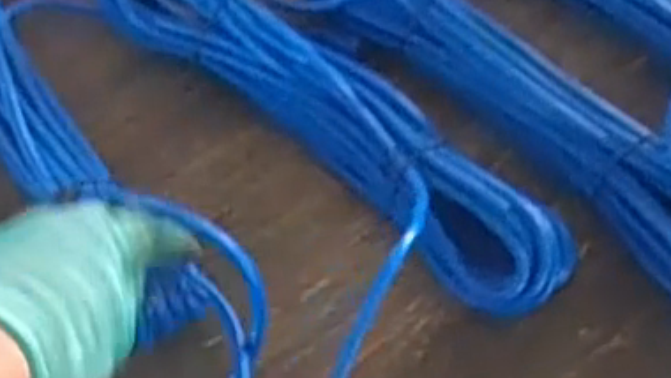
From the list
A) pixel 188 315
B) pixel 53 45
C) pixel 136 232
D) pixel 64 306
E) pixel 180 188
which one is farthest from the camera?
pixel 53 45

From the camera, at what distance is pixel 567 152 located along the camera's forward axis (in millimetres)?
618

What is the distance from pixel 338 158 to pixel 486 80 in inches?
3.88

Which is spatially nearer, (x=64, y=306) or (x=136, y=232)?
(x=64, y=306)

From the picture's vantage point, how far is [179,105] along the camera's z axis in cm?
69.5

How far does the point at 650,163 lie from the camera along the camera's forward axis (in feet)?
1.94

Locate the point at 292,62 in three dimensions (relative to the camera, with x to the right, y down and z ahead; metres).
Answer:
(-0.025, -0.074, 0.640)

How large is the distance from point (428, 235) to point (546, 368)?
0.10m

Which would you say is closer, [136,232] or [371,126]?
[136,232]

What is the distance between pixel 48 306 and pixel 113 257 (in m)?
0.04

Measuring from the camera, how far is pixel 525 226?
57.0cm

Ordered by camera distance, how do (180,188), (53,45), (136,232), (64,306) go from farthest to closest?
(53,45) → (180,188) → (136,232) → (64,306)

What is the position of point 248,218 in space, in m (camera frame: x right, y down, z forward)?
(-0.051, 0.017, 0.641)

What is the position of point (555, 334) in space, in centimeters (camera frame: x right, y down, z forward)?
(12.2, 8.1, 59.9)

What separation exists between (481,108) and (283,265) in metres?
0.15

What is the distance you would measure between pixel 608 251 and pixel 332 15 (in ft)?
0.71

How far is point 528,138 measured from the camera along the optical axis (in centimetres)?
63.2

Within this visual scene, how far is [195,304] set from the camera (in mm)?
585

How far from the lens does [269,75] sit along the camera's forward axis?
64.8cm

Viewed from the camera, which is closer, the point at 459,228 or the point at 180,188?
the point at 459,228

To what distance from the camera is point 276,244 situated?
632 mm

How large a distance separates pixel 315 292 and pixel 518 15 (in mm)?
227

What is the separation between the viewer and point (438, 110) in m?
0.66
